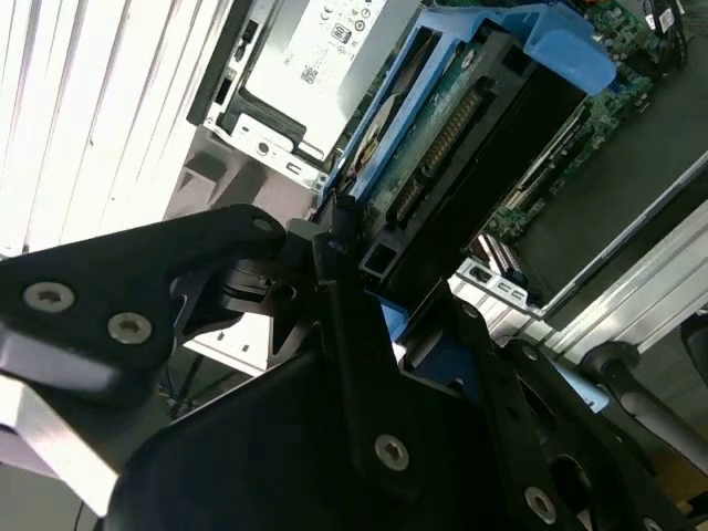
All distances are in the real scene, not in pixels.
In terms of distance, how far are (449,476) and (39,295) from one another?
0.07 metres

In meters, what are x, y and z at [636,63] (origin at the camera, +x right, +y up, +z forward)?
(0.274, 0.193, 0.418)

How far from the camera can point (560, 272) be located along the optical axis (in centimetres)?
40.1

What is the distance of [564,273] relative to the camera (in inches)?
15.42

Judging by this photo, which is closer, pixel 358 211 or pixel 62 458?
pixel 62 458

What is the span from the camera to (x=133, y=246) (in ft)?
0.27

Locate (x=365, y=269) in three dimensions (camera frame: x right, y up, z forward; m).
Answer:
(0.004, -0.002, 0.127)

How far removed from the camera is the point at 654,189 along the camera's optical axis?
34.6cm

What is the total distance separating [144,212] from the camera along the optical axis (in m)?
0.54

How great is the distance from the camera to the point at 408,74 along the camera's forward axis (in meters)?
0.17

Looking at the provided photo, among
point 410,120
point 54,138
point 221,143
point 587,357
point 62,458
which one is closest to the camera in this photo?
point 62,458

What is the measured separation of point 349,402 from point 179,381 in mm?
1772

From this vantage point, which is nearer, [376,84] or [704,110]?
[376,84]

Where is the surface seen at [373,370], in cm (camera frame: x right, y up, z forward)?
(0.4, -1.9, 7.8)

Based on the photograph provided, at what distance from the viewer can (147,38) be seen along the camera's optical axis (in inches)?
17.32

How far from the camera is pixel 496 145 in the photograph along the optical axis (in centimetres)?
11.0

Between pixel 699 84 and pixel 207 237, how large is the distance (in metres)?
0.46

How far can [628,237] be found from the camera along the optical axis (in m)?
0.35

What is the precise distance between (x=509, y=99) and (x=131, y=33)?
465 millimetres

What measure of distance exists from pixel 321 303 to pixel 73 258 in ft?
0.15

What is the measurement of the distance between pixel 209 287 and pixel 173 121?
447 millimetres

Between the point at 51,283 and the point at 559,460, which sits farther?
the point at 559,460

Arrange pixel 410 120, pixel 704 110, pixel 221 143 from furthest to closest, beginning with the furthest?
pixel 221 143 > pixel 704 110 > pixel 410 120
